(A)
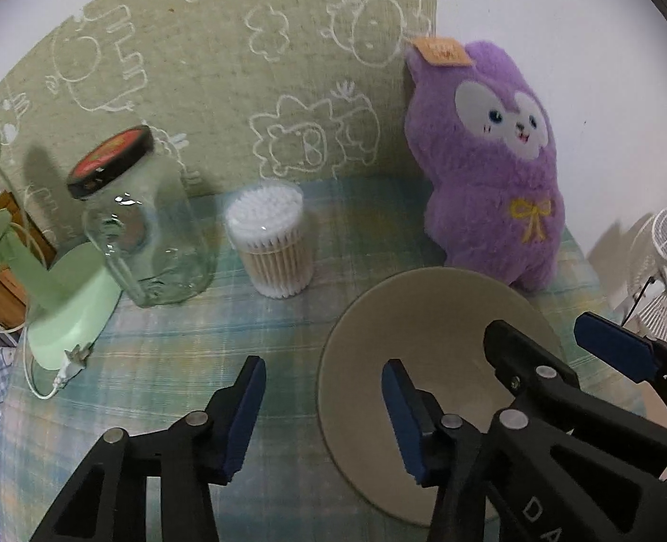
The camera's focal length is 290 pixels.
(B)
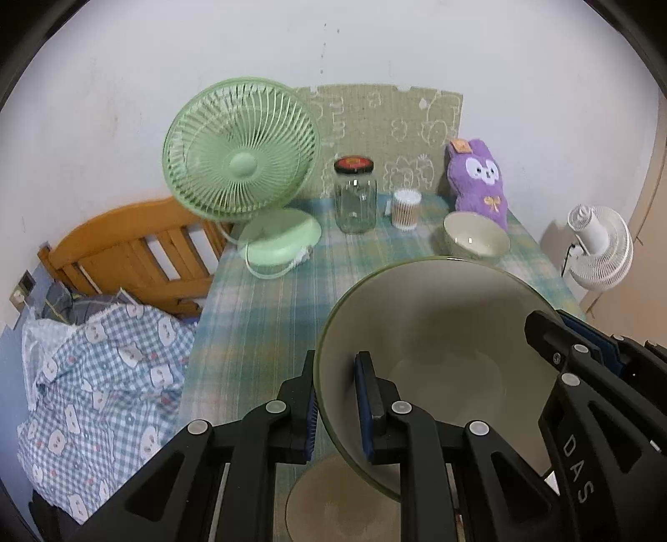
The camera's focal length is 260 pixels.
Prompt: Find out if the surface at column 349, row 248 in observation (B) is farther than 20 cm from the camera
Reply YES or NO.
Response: YES.

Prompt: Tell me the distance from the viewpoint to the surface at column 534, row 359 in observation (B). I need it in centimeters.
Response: 10.4

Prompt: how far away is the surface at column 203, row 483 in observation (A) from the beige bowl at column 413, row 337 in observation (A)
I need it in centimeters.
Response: 12.2

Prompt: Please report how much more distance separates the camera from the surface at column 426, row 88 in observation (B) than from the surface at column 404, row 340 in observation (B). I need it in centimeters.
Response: 23.6

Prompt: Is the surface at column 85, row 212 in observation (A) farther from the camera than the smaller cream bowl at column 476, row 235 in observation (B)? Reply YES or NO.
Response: NO.

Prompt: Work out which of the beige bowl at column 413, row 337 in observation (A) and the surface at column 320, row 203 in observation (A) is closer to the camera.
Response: beige bowl at column 413, row 337 in observation (A)

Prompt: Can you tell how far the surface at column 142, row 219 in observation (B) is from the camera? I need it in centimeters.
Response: 51.4

